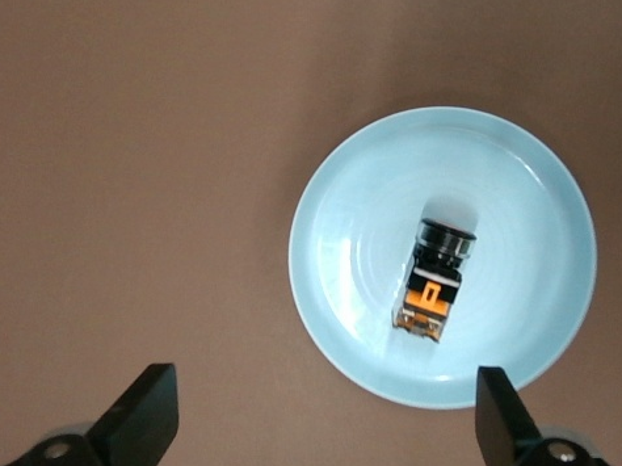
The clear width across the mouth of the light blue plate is 17.0 cm.
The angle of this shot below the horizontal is 78°.
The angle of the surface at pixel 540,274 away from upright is 86°.
